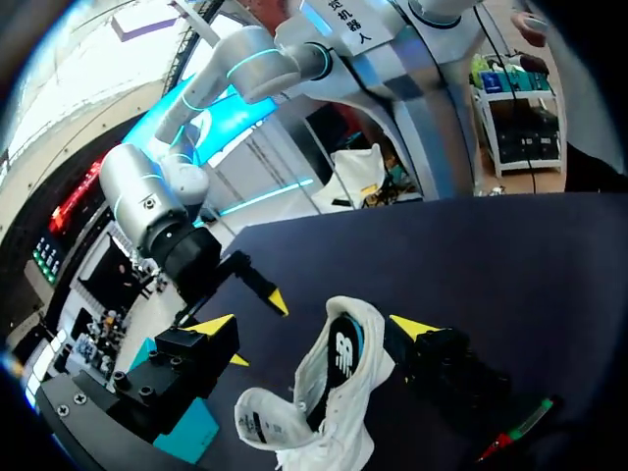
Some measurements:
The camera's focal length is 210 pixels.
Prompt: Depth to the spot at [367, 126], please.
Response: 205.9 cm

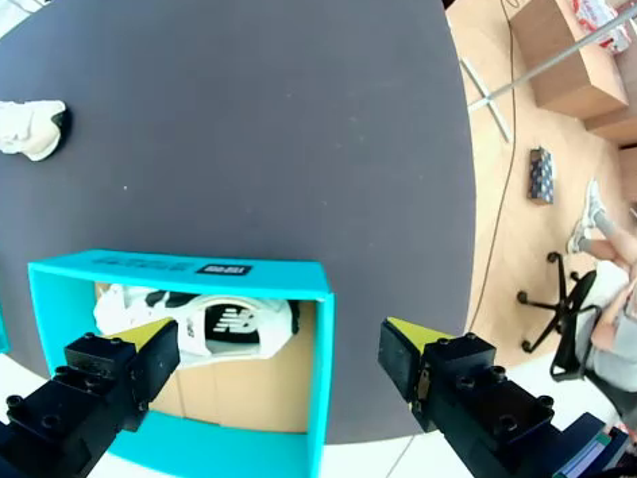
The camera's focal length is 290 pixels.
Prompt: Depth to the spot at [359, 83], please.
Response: 35.5 cm

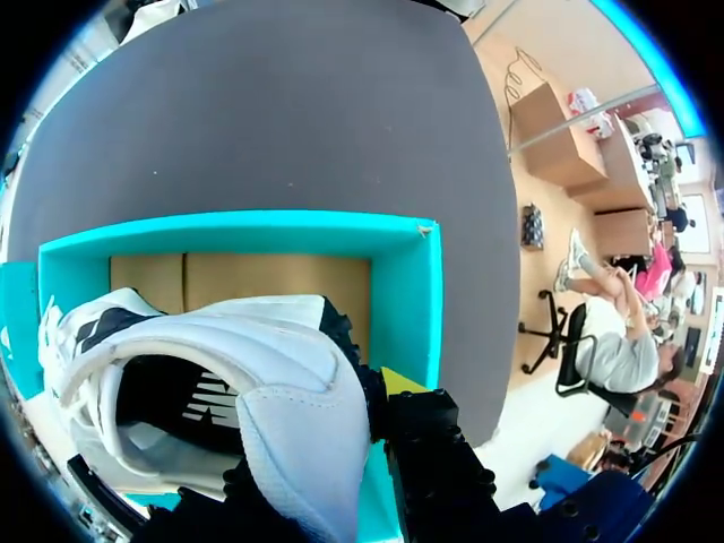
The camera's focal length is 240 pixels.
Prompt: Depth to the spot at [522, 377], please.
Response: 124.0 cm

